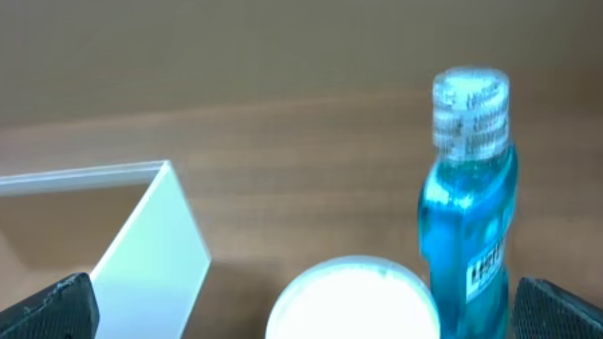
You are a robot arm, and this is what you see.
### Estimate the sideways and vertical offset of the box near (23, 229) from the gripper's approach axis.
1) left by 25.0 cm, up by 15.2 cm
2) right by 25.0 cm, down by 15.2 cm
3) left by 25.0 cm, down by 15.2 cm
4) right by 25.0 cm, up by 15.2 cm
3) left by 25.0 cm, down by 15.2 cm

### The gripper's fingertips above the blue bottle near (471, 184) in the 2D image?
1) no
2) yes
1) no

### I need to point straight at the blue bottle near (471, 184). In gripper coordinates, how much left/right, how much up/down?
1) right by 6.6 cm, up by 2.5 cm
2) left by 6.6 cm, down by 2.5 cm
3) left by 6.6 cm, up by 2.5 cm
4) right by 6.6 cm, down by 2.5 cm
4) right by 6.6 cm, down by 2.5 cm

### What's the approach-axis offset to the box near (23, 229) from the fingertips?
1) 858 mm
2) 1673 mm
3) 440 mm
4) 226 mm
4) 226 mm

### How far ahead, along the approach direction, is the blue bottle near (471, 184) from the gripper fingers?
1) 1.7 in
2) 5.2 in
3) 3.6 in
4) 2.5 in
3) 3.6 in

